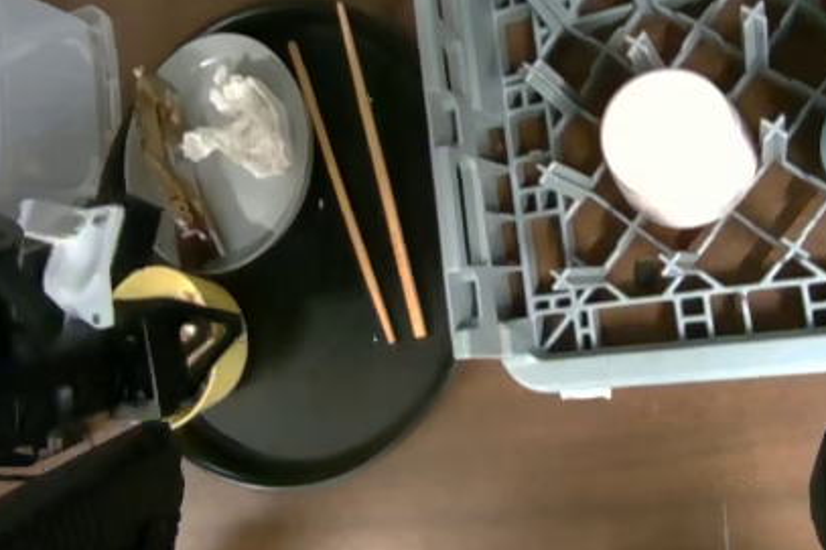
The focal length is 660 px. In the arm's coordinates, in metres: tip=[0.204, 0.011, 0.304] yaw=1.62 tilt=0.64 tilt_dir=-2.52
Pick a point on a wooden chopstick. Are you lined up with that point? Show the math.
Wooden chopstick: pixel (303, 74)
Where the gripper would land, going straight down: (694, 325)
Gap right in the picture ~ -0.278 m
Gap up in the picture ~ 0.180 m
Picture right, in the arm's axes = (cos(yaw), sin(yaw)) = (cos(1.62), sin(1.62)) = (-0.049, 0.999)
Picture up, in the arm's axes = (-sin(yaw), cos(yaw)) = (-0.999, -0.049)
Move = gap right * picture right + gap up * picture up = -0.278 * (-0.049, 0.999) + 0.180 * (-0.999, -0.049) = (-0.166, -0.287) m
Target = tip + move = (0.204, 0.011) + (-0.166, -0.287) = (0.038, -0.276) m
Length of the move = sqrt((-0.166)**2 + (-0.287)**2) = 0.332 m
Lined up (within 0.02 m)? 0.332 >= 0.02, so no
